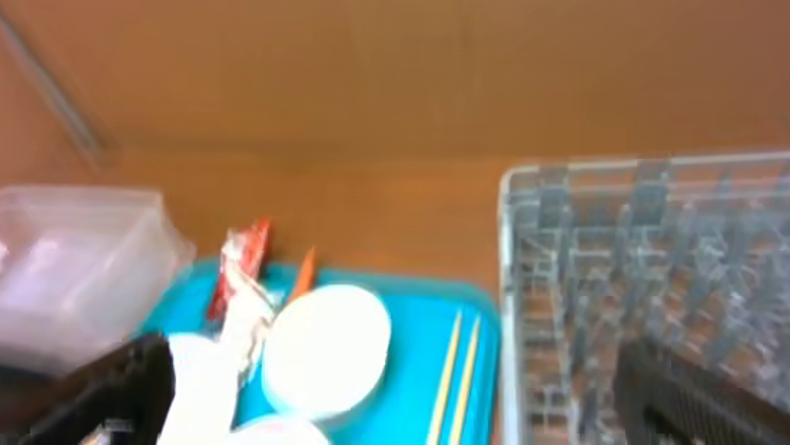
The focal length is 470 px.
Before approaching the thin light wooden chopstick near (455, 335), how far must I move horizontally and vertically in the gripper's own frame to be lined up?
Right by 6.1 centimeters / down by 25.3 centimeters.
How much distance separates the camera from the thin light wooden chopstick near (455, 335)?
Approx. 45.8 centimeters.
